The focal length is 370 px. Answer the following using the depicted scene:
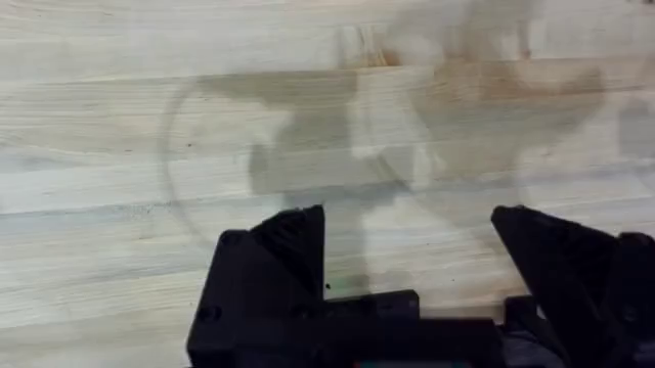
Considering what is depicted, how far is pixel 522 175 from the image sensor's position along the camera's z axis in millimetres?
486

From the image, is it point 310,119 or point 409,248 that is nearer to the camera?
point 310,119

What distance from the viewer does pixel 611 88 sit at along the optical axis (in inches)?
18.74

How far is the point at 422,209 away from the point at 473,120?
0.417 feet

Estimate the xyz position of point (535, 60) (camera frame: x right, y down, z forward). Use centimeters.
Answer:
(25.9, -15.6, 45.7)

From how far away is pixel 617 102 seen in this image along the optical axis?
0.481 meters

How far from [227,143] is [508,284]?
0.419m

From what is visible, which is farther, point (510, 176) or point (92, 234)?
point (510, 176)

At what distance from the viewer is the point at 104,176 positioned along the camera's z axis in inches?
16.69

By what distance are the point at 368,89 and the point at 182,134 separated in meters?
0.222

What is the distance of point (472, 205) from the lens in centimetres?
48.6

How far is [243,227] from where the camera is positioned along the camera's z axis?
1.492 feet

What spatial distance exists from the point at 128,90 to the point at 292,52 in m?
0.185

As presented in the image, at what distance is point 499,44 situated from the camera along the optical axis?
0.448 metres

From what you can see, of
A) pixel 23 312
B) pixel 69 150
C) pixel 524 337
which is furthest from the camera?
pixel 524 337

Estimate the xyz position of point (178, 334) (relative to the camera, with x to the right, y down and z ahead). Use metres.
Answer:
(-0.185, 0.187, 0.473)

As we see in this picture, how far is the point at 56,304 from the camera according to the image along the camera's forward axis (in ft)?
1.465

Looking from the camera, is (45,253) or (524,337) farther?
(524,337)

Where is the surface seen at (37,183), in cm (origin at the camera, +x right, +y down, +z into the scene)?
(-32.2, -0.5, 41.7)

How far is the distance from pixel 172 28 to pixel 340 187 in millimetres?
258

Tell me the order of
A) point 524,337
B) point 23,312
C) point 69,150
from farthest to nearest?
1. point 524,337
2. point 23,312
3. point 69,150

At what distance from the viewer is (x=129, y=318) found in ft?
1.512

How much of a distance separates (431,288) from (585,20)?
1.265 feet
